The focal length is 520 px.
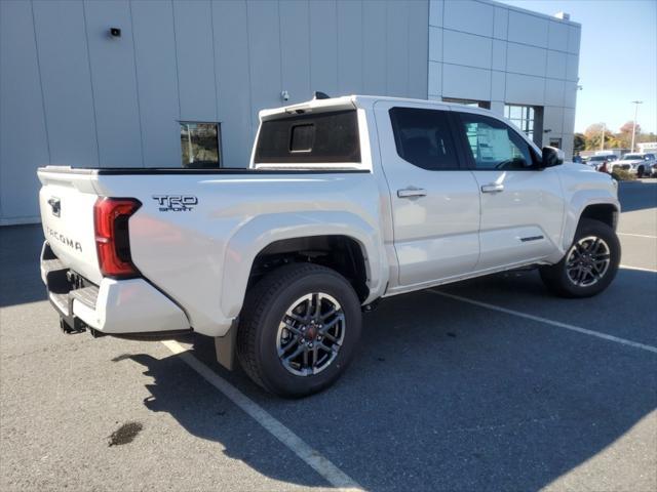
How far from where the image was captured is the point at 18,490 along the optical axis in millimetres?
2535

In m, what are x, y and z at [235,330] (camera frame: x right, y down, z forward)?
(-0.57, 0.52, 3.16)

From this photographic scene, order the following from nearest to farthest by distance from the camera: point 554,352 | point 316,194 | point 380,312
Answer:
1. point 316,194
2. point 554,352
3. point 380,312

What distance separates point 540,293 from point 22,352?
529cm

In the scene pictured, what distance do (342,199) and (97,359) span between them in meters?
2.40

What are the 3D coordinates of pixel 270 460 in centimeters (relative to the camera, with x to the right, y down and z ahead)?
(-31, 115, 277)

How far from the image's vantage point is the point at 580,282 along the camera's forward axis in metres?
5.65

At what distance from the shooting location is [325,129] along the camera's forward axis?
168 inches

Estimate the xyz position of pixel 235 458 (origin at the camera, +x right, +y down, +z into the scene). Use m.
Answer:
(-0.50, 1.15, 2.80)

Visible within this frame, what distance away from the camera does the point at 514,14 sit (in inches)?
977

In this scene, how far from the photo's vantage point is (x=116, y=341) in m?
4.54

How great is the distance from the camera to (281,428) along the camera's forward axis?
3.08 meters

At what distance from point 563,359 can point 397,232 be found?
1652mm

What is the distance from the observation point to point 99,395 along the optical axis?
354cm

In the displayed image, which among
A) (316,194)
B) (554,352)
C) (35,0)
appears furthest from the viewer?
(35,0)

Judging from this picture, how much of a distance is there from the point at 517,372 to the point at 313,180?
6.74 ft

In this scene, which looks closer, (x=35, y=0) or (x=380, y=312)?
(x=380, y=312)

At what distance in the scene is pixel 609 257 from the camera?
18.8ft

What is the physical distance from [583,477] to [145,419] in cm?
250

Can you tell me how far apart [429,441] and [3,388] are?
2968mm

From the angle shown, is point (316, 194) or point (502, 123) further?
point (502, 123)

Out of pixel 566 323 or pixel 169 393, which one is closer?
pixel 169 393

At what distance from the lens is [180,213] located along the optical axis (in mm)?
2781
